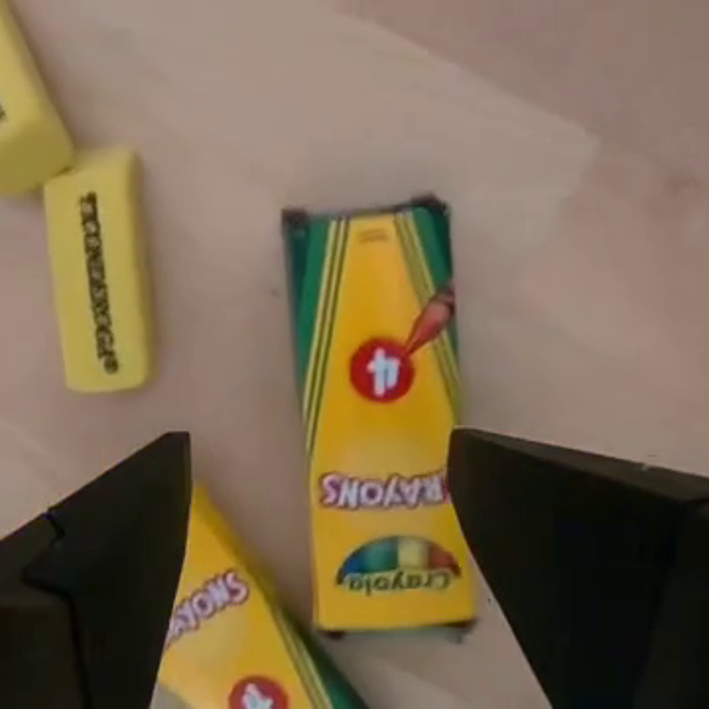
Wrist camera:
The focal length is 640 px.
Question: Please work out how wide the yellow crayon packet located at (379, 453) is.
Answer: Maybe 35 millimeters.

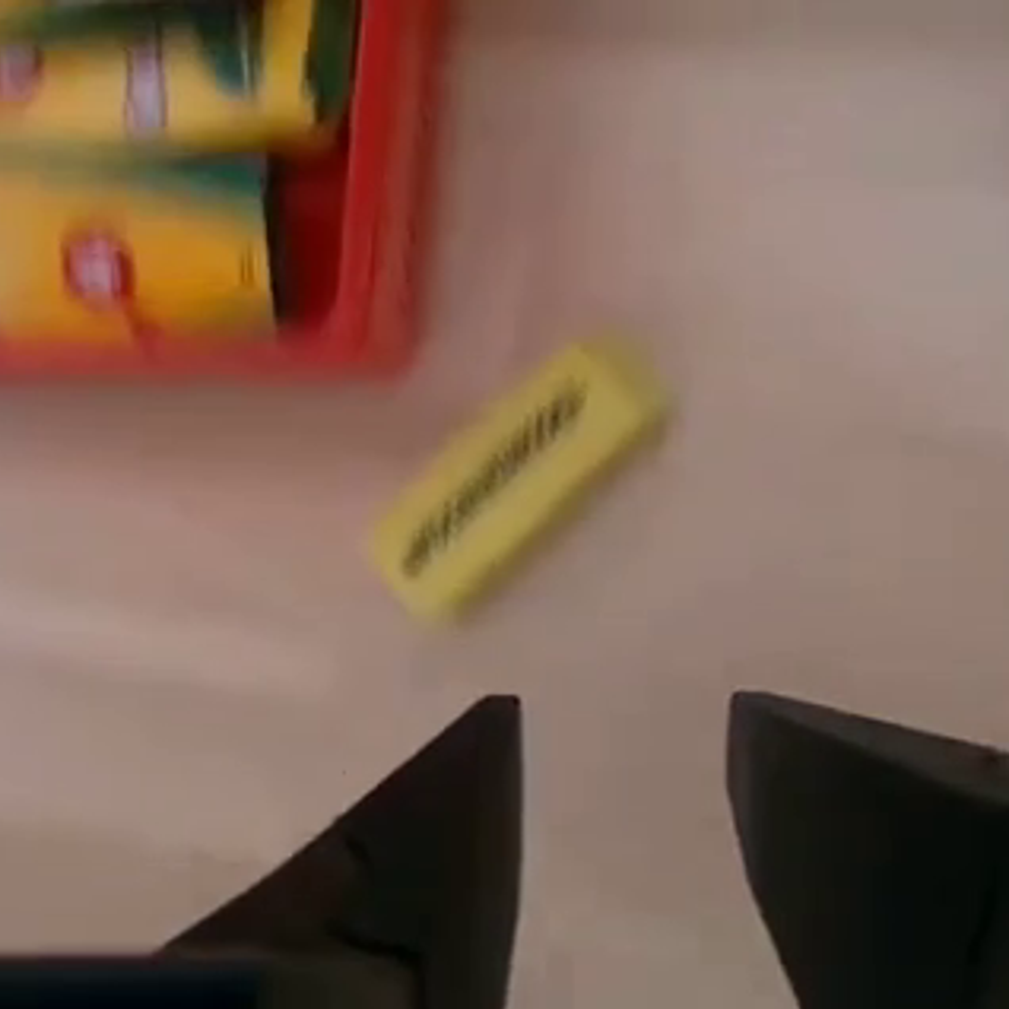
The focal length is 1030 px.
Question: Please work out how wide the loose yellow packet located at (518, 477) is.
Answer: Maybe 24 millimeters.

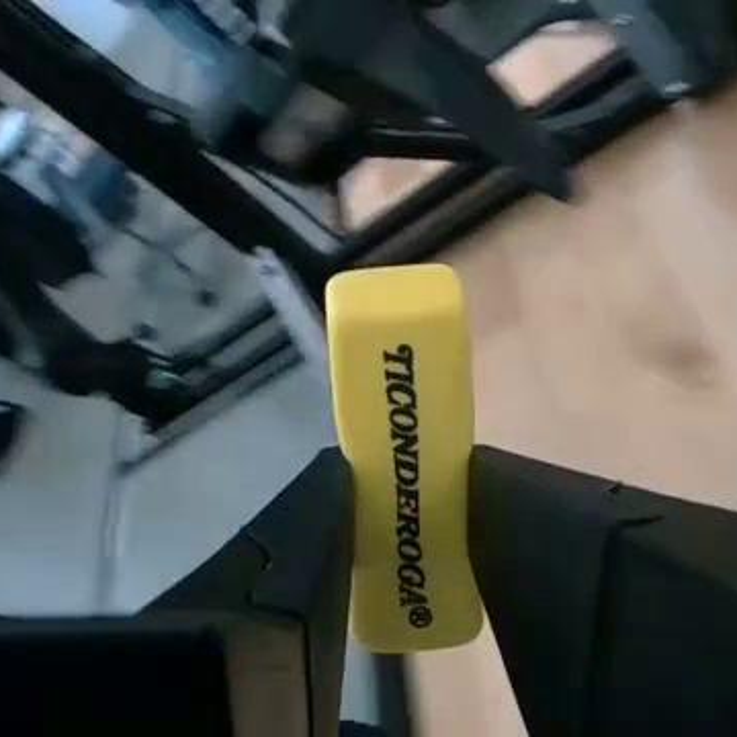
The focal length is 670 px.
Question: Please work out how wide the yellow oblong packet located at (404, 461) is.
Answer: Maybe 18 millimeters.

